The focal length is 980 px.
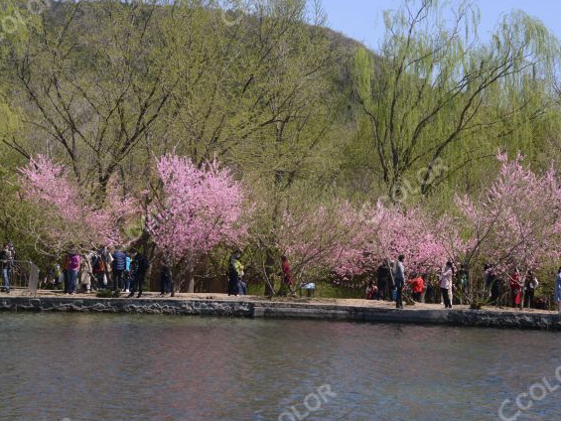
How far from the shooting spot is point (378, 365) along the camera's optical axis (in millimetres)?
20717

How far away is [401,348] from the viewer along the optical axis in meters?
24.2

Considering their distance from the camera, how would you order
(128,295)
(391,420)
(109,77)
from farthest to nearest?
(109,77) > (128,295) > (391,420)

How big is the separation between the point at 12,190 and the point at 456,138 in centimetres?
2129

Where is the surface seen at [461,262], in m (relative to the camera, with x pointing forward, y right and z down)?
(36.94, 6.86, 1.98)

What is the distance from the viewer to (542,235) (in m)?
34.8

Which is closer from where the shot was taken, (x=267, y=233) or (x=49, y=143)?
(x=267, y=233)

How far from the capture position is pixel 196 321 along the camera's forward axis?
30239mm

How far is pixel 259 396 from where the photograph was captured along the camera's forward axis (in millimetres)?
16749

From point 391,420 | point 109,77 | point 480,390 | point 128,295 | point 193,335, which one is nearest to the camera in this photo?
point 391,420

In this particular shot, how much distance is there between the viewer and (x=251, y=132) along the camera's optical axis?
135 ft

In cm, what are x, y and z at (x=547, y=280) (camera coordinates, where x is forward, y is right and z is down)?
(3969, 1091, 286)

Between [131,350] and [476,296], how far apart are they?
19.2 m

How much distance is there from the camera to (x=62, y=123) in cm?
4601

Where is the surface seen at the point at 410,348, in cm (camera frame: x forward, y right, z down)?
(2420, 323, 341)

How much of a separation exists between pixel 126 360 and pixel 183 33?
2271 cm

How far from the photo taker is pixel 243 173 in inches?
1638

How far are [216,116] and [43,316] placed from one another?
42.2 ft

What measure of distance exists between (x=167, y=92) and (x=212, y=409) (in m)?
26.3

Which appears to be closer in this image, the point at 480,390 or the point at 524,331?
the point at 480,390

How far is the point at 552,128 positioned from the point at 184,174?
2146 cm

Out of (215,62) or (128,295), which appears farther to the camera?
(215,62)

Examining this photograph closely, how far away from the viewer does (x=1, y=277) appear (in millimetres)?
36598
